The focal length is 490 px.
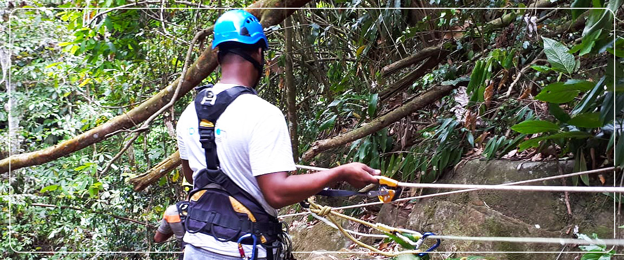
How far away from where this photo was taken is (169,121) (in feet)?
9.52

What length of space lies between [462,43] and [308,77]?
132cm

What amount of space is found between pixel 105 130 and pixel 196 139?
1.85 meters

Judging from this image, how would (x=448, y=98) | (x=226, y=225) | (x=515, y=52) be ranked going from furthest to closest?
(x=448, y=98)
(x=515, y=52)
(x=226, y=225)

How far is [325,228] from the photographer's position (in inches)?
141

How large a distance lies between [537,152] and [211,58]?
169 cm

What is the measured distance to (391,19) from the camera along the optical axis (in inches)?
125

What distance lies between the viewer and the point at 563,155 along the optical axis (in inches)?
87.0

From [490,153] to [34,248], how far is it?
445 cm

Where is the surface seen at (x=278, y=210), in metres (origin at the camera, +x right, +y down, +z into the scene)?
(-0.30, 0.72, 4.42)

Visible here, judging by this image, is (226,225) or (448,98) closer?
(226,225)

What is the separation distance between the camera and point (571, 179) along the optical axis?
84.3 inches

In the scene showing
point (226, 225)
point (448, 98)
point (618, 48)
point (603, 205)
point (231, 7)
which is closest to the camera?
point (226, 225)

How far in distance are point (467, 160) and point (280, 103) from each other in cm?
170

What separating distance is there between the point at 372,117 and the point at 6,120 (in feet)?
12.8

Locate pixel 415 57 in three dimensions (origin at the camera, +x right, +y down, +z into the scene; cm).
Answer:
(65, -46, 311)

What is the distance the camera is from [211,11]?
381cm

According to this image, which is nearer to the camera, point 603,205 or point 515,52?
point 603,205

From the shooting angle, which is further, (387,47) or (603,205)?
(387,47)

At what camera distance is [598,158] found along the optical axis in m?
2.04

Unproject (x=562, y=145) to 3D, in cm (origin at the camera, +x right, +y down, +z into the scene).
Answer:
(108, 7, 213)

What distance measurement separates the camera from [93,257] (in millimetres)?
4289

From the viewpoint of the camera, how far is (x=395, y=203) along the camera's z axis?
303cm
